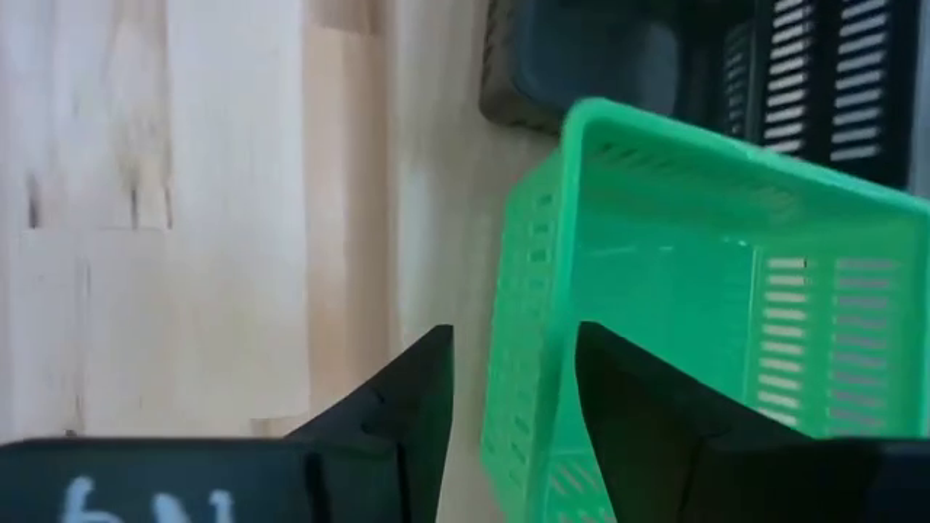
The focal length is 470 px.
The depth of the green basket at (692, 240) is 19.5 cm.
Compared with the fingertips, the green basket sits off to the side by 8.3 cm to the right.
